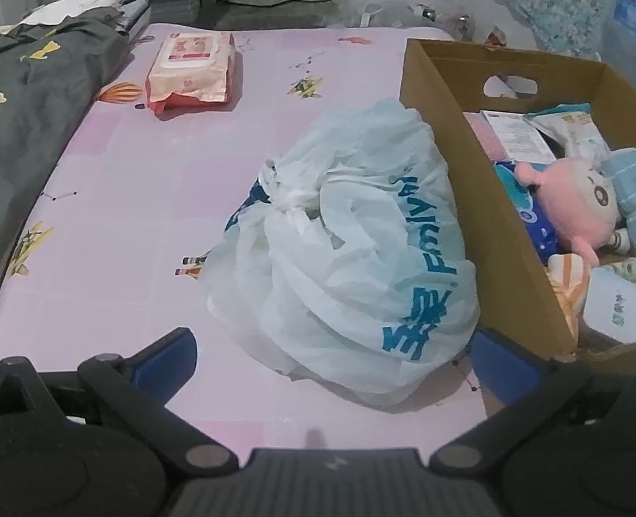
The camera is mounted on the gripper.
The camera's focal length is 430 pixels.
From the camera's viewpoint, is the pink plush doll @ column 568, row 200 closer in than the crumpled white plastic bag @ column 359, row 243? No.
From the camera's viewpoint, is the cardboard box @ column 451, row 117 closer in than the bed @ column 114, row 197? Yes.
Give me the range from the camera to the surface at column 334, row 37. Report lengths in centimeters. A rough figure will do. 69 cm.
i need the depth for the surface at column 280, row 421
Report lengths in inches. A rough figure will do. 11 in.
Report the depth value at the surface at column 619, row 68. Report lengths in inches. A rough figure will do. 26 in.
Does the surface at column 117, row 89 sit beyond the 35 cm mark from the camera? Yes.
